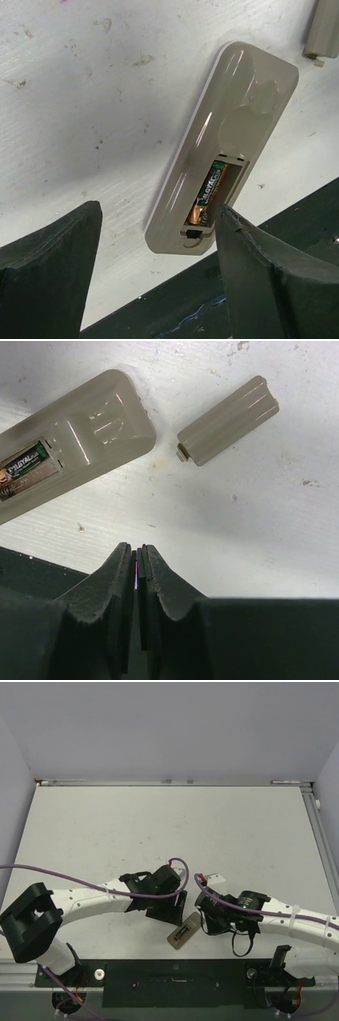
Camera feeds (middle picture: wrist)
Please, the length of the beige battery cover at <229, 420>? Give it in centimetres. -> approximately 6.1 centimetres
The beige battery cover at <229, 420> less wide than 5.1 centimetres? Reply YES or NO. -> YES
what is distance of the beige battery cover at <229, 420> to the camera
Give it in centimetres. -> approximately 17.2 centimetres
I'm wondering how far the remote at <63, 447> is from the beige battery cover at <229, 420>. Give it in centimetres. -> approximately 9.5 centimetres
